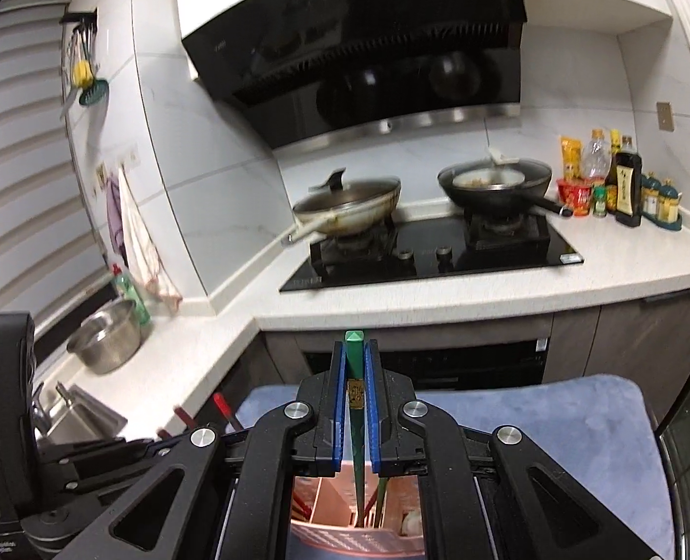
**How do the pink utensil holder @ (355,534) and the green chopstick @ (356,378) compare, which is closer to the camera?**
The green chopstick is closer to the camera.

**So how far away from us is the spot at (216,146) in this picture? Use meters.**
About 0.799 meters.

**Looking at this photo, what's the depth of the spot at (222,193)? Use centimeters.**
The depth is 83.4 centimeters.

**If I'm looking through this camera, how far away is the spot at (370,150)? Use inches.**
40.0 inches, roughly.

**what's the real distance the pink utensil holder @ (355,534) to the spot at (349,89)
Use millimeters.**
Roughly 1008 millimeters.

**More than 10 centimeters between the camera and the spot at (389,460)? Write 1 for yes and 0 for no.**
0

